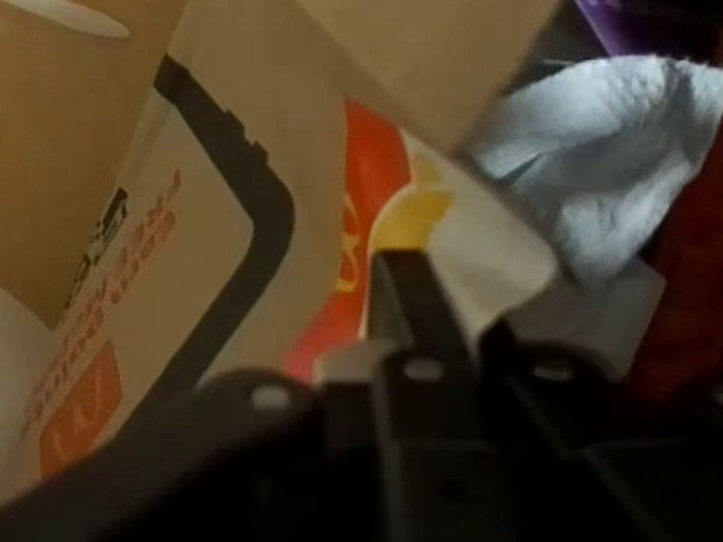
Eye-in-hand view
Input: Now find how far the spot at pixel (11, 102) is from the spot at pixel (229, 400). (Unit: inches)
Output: 16.4
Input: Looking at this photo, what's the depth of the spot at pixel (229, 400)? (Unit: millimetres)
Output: 121
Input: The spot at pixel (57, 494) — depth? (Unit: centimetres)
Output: 10.3
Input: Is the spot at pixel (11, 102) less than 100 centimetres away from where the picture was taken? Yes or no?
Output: yes
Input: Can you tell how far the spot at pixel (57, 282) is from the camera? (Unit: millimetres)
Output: 512
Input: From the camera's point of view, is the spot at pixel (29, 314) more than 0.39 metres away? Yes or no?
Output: yes
